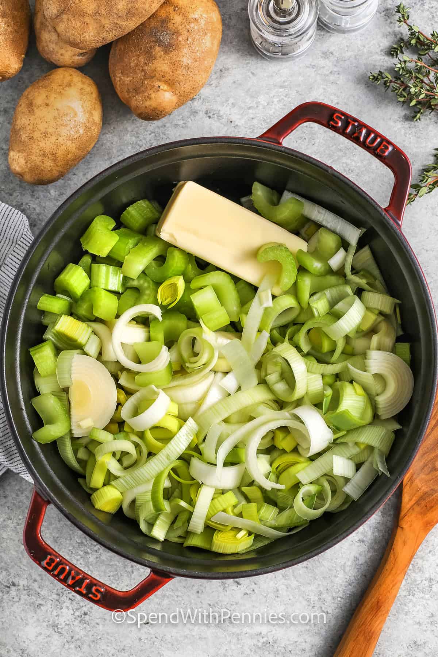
Measured from the camera, the butter stick at pixel x=222, y=232 is 0.49 m away.
The longest measurement of the celery stalk piece at pixel x=276, y=210 is around 0.04 m.
The longest measurement of the russet potato at pixel x=54, y=126 is around 0.08 m.
The celery stalk piece at pixel x=276, y=210 sits 0.50 m from the camera.
The celery stalk piece at pixel x=276, y=210 has a width of 0.02 m.
In this image, the depth of the russet potato at pixel x=54, y=126 is roughly 0.48 m.
From the look of it, the pot handle at pixel x=354, y=137 is 0.47 m from the camera.
